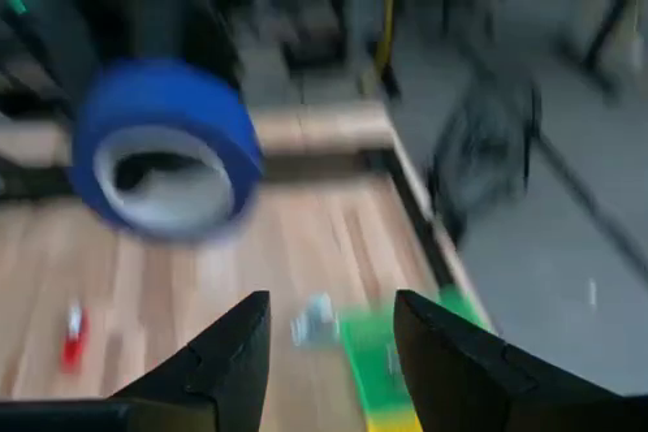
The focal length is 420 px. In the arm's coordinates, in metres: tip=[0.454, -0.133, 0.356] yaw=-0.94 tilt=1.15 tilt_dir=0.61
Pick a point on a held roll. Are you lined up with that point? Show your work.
Held roll: at (165, 147)
Where the gripper would land if lowered straight down: below the image
Gap right in the image ≈ -0.055 m
Gap up in the image ≈ 0.054 m
Image right, in the arm's axes = (cos(yaw), sin(yaw)) = (cos(-0.94), sin(-0.94)) = (0.590, -0.808)
Image up, in the arm's axes = (-sin(yaw), cos(yaw)) = (0.808, 0.590)
Move = gap right · image right + gap up · image up = -0.055 · (0.590, -0.808) + 0.054 · (0.808, 0.590) = (0.011, 0.076) m
Goal = tip + move = (0.454, -0.133) + (0.011, 0.076) = (0.465, -0.057) m
Length of the move = √(0.011² + 0.076²) = 0.077 m
Lined up (within 0.02 m)? 0.077 ≥ 0.02, so no
